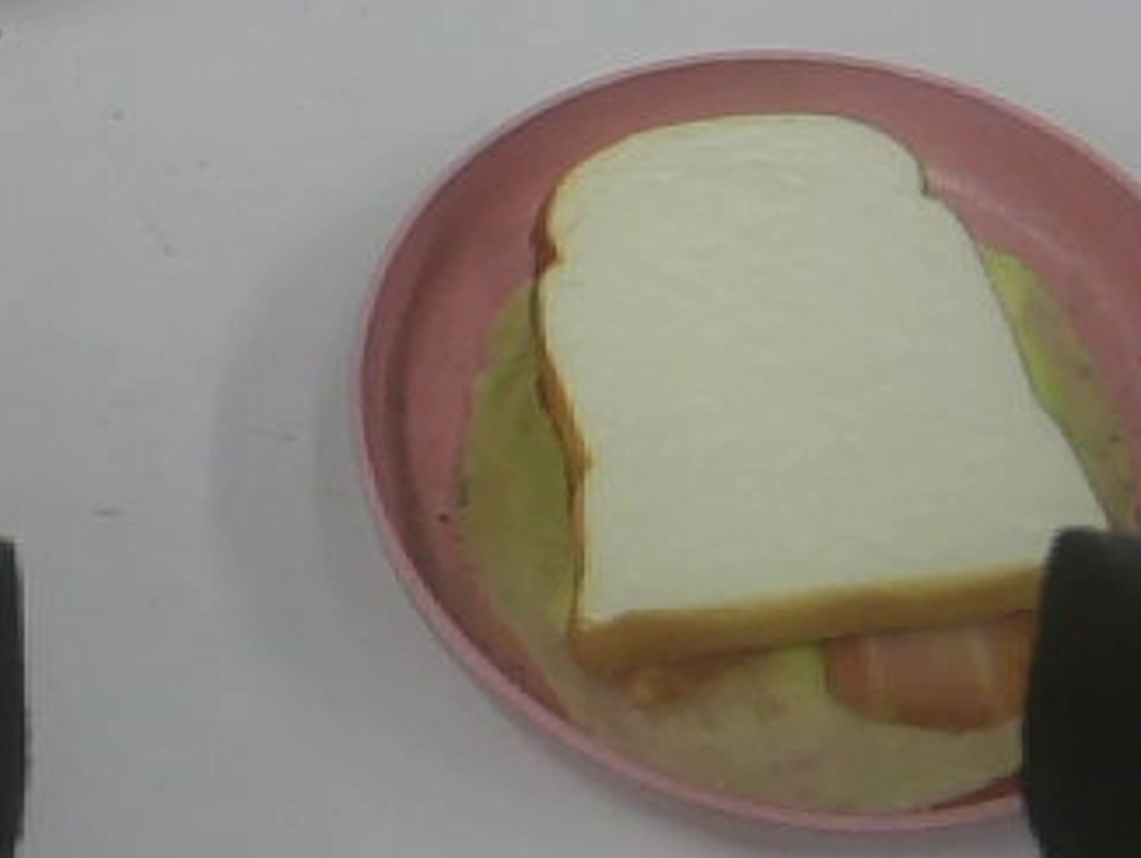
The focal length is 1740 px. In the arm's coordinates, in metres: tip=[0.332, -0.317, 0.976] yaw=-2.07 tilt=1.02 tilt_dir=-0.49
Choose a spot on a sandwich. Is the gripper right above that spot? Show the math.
Sandwich: at (792, 379)
Where the gripper would land: below the picture
Offset right in the picture ≈ 0.060 m
Offset up in the picture ≈ 0.149 m
Picture right, in the arm's axes = (cos(yaw), sin(yaw)) = (cos(-2.07), sin(-2.07)) = (-0.479, -0.878)
Picture up, in the arm's axes = (-sin(yaw), cos(yaw)) = (0.878, -0.479)
Move = offset right · picture right + offset up · picture up = 0.060 · (-0.479, -0.878) + 0.149 · (0.878, -0.479) = (0.102, -0.124) m
Target = tip + move = (0.332, -0.317) + (0.102, -0.124) = (0.434, -0.441) m
Length of the move = √(0.102² + (-0.124)²) = 0.161 m
Lined up (within 0.02 m)? 0.161 ≥ 0.02, so no
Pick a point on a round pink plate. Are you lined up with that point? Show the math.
Round pink plate: at (425, 309)
Where the gripper would land: below the picture
Offset right in the picture ≈ -0.021 m
Offset up in the picture ≈ 0.196 m
Picture right, in the arm's axes = (cos(yaw), sin(yaw)) = (cos(-2.07), sin(-2.07)) = (-0.479, -0.878)
Picture up, in the arm's axes = (-sin(yaw), cos(yaw)) = (0.878, -0.479)
Move = offset right · picture right + offset up · picture up = -0.021 · (-0.479, -0.878) + 0.196 · (0.878, -0.479) = (0.182, -0.075) m
Target = tip + move = (0.332, -0.317) + (0.182, -0.075) = (0.514, -0.392) m
Length of the move = √(0.182² + (-0.075)²) = 0.197 m
Lined up (within 0.02 m)? 0.197 ≥ 0.02, so no
